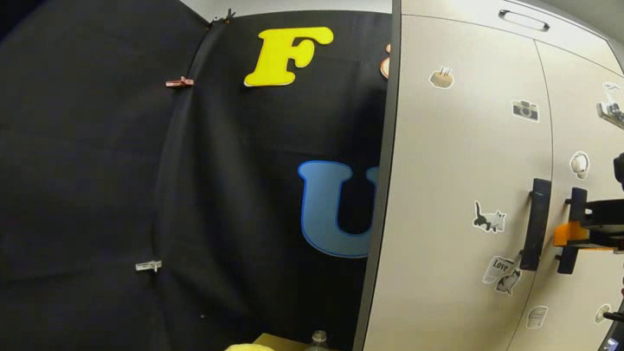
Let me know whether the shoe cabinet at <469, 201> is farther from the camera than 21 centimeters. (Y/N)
Y.

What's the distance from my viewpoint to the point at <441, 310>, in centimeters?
~33.2 centimeters.

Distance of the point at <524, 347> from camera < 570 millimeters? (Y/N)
Y.

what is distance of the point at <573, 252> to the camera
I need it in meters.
~0.244 meters.

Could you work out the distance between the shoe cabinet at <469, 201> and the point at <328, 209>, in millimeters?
~489 millimeters.

